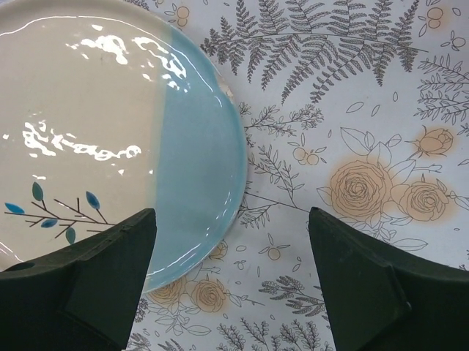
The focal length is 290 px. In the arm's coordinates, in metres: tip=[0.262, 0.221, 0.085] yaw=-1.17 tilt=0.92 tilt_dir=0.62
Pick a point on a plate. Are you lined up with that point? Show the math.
Plate: pixel (121, 122)
Spot straight below the gripper: (259, 205)
Gap right in the picture ≈ -0.108 m
Gap up in the picture ≈ 0.065 m
Picture right, in the arm's axes = (cos(yaw), sin(yaw)) = (cos(-1.17), sin(-1.17)) = (0.390, -0.921)
Picture up, in the arm's axes = (-sin(yaw), cos(yaw)) = (0.921, 0.390)
Move = gap right * picture right + gap up * picture up = -0.108 * (0.390, -0.921) + 0.065 * (0.921, 0.390) = (0.018, 0.125) m
New position = tip + move = (0.262, 0.221) + (0.018, 0.125) = (0.280, 0.346) m
Length of the move = sqrt(0.018^2 + 0.125^2) = 0.126 m
Lined up (within 0.02 m)? 0.126 >= 0.02, so no
